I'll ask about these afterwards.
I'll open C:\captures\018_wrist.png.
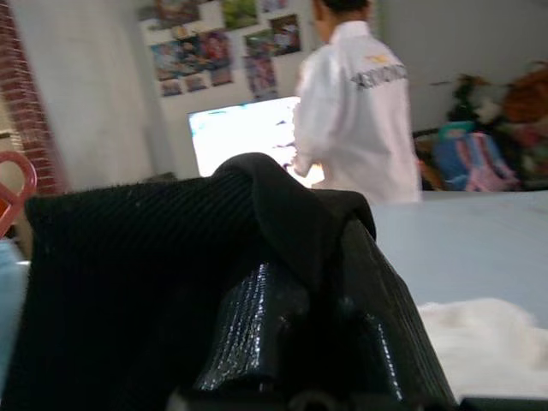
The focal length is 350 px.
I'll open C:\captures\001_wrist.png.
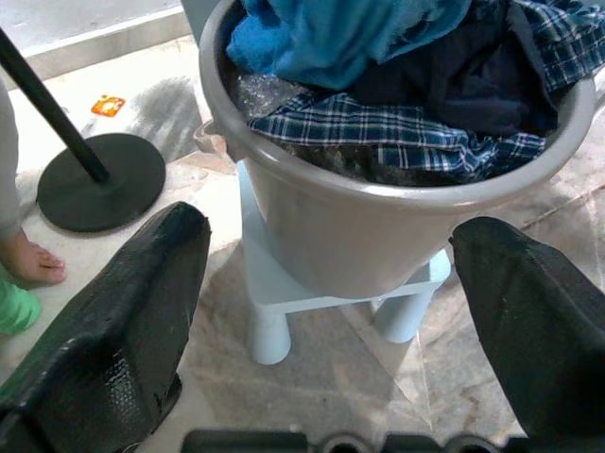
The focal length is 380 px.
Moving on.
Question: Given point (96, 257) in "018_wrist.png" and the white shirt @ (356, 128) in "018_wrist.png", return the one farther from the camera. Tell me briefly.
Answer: the white shirt @ (356, 128) in "018_wrist.png"

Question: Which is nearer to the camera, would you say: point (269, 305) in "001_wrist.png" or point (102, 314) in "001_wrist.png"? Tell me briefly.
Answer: Closer: point (102, 314) in "001_wrist.png"

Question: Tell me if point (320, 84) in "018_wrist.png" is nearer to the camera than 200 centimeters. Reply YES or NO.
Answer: YES

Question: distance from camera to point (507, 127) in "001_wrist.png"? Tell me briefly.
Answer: That's 27.5 centimeters.

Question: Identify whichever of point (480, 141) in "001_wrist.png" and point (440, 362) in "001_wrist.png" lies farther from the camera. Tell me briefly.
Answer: The more distant is point (440, 362) in "001_wrist.png".

